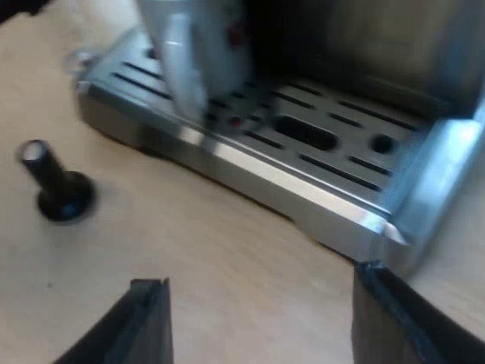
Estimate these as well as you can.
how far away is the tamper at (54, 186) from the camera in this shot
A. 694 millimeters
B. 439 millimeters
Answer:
B
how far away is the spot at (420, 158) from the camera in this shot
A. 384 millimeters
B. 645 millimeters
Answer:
A
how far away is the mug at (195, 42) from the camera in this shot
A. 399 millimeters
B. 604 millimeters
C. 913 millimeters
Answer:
A
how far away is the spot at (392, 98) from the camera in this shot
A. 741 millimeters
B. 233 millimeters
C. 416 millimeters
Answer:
C
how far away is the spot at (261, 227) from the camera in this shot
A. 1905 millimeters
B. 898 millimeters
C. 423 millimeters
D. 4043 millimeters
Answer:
C
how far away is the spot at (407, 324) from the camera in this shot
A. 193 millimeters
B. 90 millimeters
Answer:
B
